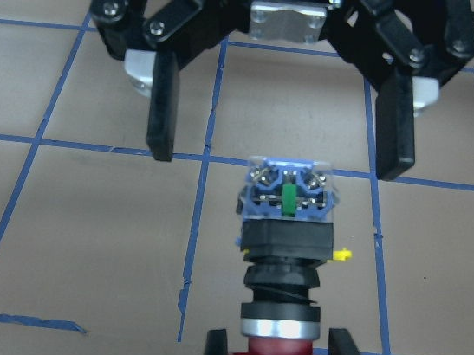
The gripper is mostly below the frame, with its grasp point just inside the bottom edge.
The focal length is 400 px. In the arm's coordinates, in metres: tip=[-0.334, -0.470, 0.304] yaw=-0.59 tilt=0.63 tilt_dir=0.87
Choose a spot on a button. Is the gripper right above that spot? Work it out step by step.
Button: at (285, 251)
Where the gripper would land: (277, 353)
Gap right in the image ≈ -0.001 m
Gap up in the image ≈ 0.025 m
Image right, in the arm's axes = (cos(yaw), sin(yaw)) = (cos(-0.59), sin(-0.59)) = (0.831, -0.556)
Image up, in the arm's axes = (-sin(yaw), cos(yaw)) = (0.556, 0.831)
Move = gap right × image right + gap up × image up = -0.001 × (0.831, -0.556) + 0.025 × (0.556, 0.831) = (0.013, 0.021) m
Target = tip + move = (-0.334, -0.470) + (0.013, 0.021) = (-0.321, -0.449) m
Length of the move = √(0.013² + 0.021²) = 0.025 m
Lined up (within 0.02 m)? 0.025 ≥ 0.02, so no
